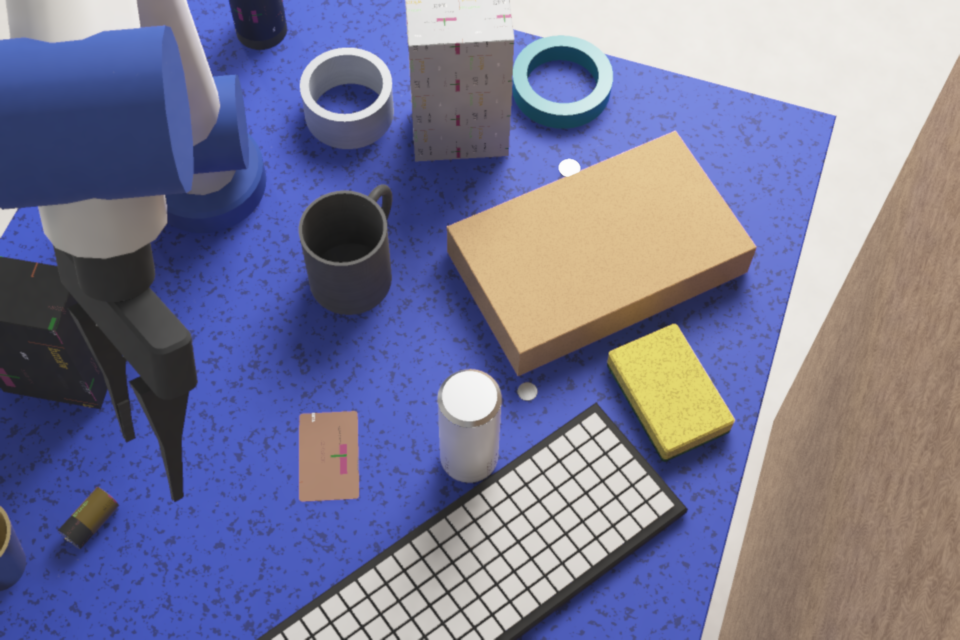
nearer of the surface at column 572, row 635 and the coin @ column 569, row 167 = surface at column 572, row 635
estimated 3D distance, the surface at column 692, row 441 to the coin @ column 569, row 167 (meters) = 0.33
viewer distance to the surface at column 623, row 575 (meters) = 1.17
